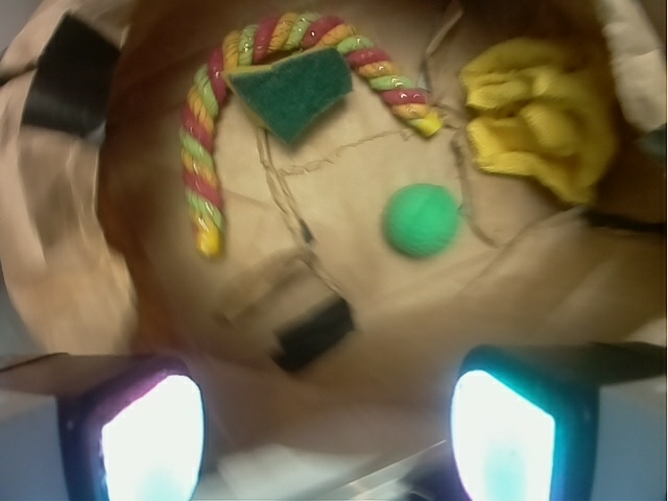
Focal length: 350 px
Query: Pick the farther one: the point at (225, 260) or the yellow cloth.
Result: The point at (225, 260)
Query: Relative to the camera, is the green-and-yellow sponge nearer than the point at (282, 420)?
Result: Yes
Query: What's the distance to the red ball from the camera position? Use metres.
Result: No red ball in view, so I can't say.
Query: Depth estimate for the point at (76, 117), please. Use metres.
Result: 0.109 m
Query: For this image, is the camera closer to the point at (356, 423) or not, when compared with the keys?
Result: No keys in view, so I can't say.
Query: Estimate the distance between the camera and the green ball. Use metres.
Result: 0.177 m
